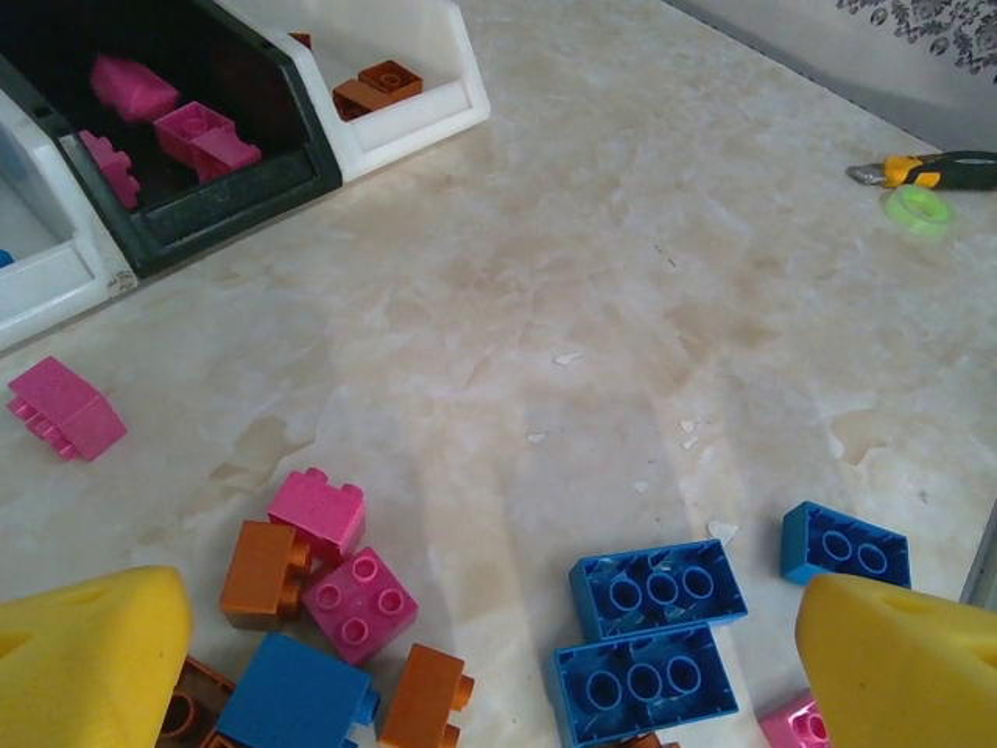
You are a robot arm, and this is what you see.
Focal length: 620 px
- Check: the orange brick located at (382, 81) lies to the left of the end effector? Answer in JSON.
- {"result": true}
- In the approach direction, what's the distance between the fingertips and the orange brick located at (382, 81) (centimetres)? Answer in JSON.
- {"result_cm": 38.5}
- In the wrist cam view, is the orange brick located at (382, 81) up or down from where the gripper points, and by how much (centimetres)? Answer in JSON. Positive means up.
- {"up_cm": 7.2}
